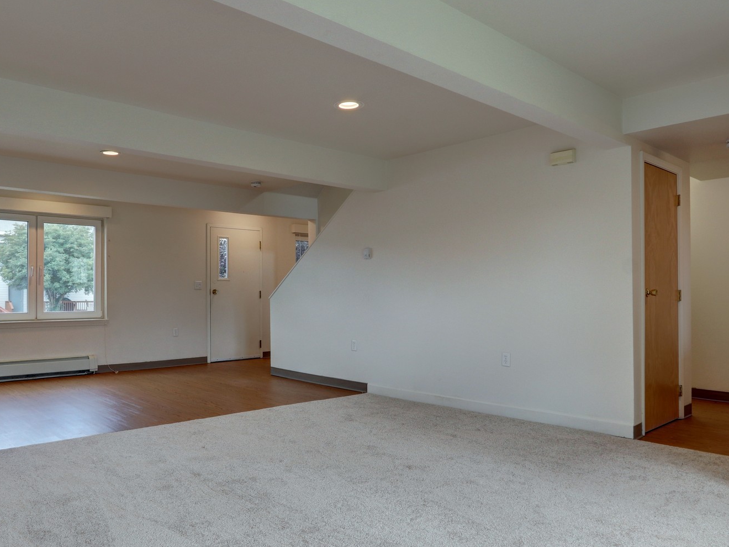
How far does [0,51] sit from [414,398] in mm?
4307

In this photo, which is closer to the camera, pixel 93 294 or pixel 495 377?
pixel 495 377

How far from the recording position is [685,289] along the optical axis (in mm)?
5163

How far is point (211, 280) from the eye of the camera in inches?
328

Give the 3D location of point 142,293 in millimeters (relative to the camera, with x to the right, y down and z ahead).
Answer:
(-3035, 267, 7520)

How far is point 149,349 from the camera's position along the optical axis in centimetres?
758

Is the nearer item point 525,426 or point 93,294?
point 525,426

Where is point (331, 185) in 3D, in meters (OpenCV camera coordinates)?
(-0.33, -0.82, 5.39)

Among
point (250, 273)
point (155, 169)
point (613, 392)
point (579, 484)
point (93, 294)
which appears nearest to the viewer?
point (579, 484)

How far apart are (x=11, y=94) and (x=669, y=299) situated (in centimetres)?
505

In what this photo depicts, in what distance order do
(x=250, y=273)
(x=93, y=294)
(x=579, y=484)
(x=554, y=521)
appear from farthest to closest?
1. (x=250, y=273)
2. (x=93, y=294)
3. (x=579, y=484)
4. (x=554, y=521)

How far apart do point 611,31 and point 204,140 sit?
9.23 feet

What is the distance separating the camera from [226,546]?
2.28 metres

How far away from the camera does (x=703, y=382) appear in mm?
6012

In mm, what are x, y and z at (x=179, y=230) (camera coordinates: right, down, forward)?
(-2644, -617, 7956)

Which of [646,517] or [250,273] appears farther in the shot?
[250,273]

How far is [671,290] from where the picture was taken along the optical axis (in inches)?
195

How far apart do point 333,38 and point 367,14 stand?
0.17 m

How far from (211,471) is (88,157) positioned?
3531mm

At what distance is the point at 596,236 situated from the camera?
4.46m

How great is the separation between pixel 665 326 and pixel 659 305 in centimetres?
22

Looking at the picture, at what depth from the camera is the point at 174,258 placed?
7895 millimetres

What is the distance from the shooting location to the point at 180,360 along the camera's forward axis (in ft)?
26.0
